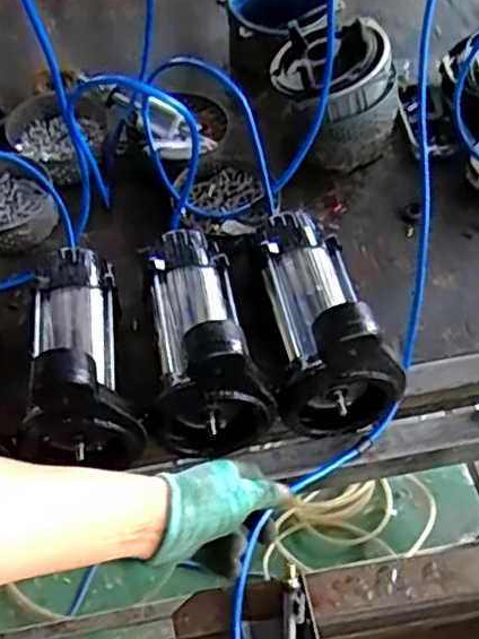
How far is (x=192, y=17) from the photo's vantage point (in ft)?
4.24

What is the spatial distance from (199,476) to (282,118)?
2.154 feet

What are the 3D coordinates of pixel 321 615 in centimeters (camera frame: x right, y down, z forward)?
(7.5, 26.8, 62.1)

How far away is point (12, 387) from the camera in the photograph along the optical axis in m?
0.77

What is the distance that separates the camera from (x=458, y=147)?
3.122 ft

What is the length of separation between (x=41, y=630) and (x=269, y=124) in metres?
0.90

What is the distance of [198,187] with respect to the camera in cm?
91.5

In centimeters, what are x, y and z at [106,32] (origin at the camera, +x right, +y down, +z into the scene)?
(-22.8, -48.0, 126.5)

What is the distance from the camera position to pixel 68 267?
73.8 centimetres

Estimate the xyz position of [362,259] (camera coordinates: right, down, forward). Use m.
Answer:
(0.145, -0.068, 0.879)

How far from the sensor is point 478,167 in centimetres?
92.1

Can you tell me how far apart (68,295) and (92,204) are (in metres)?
0.20

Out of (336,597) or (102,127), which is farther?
(102,127)

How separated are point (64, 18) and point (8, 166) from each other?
394mm

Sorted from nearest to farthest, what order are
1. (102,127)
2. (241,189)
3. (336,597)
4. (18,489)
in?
(18,489), (336,597), (241,189), (102,127)

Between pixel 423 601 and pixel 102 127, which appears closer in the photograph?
pixel 423 601

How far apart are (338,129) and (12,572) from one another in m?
0.68

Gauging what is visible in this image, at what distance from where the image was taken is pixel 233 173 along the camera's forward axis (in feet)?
3.06

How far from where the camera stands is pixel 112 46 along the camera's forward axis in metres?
1.26

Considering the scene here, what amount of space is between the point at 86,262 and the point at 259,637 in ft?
1.34

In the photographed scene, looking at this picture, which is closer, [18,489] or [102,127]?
[18,489]

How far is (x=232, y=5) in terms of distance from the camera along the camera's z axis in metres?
1.06

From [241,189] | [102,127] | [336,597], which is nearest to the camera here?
[336,597]
